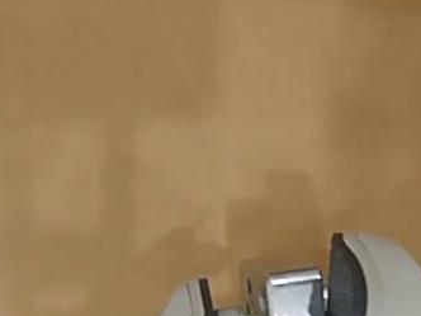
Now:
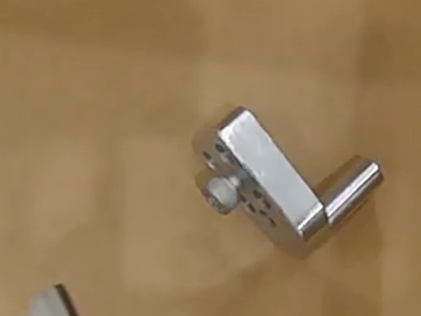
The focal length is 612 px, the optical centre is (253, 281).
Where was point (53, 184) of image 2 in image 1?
[7, 132]
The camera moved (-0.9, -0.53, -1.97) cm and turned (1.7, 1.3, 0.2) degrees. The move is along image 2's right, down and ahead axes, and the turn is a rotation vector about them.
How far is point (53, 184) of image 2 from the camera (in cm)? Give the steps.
Same point in image 1: (7, 132)
Lens distortion: too large to triangulate
Depth ≈ 16.6 cm
